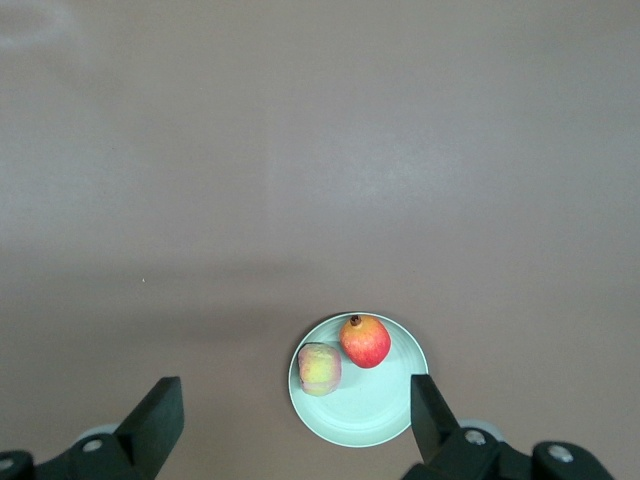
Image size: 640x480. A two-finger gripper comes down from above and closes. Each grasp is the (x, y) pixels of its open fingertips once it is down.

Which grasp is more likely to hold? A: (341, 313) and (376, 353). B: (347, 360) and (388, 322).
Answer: B

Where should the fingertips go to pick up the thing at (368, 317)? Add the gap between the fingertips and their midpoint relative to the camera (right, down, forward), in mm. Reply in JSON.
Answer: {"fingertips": [[336, 346], [393, 330]], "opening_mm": 90, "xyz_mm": [64, 147, 585]}

